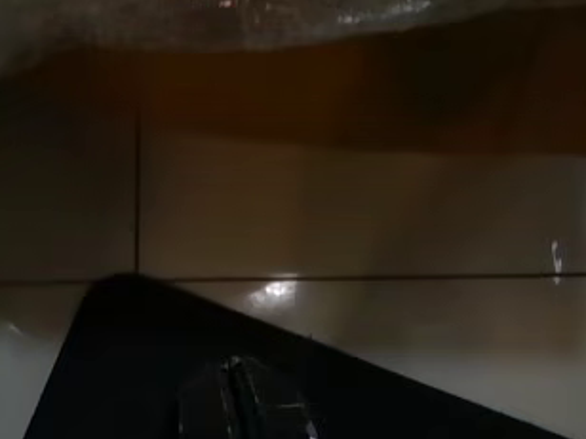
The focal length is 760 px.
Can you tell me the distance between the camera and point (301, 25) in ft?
1.222

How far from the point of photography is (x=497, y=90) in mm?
477

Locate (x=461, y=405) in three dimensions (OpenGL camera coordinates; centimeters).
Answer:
(13.7, -15.4, -63.0)

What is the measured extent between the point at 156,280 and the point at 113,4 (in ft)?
1.059

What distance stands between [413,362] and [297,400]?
568 millimetres

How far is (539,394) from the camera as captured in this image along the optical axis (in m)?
0.640

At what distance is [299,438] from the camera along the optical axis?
0.264 ft

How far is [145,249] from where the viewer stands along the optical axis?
2.125ft

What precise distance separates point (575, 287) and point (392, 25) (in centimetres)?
38.4

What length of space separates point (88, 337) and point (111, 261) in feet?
0.230

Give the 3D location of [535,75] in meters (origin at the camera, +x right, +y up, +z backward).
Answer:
(0.138, 0.081, -0.468)

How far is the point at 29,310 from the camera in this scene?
618 millimetres

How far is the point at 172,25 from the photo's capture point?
14.73 inches

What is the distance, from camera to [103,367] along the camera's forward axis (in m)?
0.608

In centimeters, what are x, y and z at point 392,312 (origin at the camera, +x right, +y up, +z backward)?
(8.3, -8.0, -65.0)

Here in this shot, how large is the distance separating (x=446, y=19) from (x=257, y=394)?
0.325 m

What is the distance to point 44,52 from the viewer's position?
1.281ft
